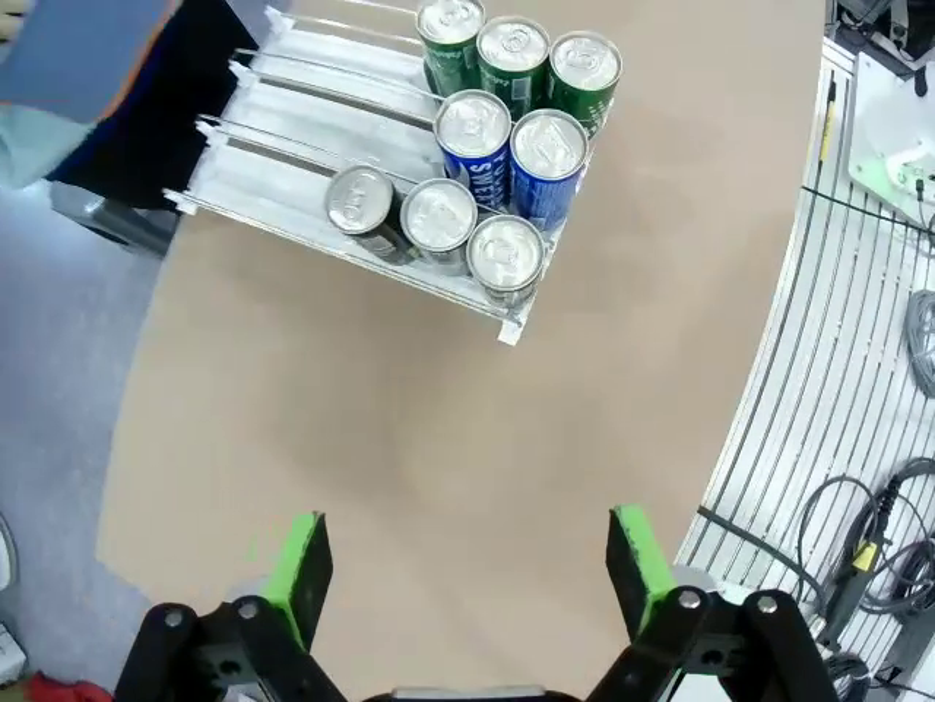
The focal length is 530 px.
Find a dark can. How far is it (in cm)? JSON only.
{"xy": [361, 201], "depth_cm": 35.2}
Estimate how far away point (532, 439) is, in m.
0.467
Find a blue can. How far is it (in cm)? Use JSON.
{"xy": [472, 123], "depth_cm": 33.1}
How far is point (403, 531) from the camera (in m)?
0.474
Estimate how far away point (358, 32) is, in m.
0.479
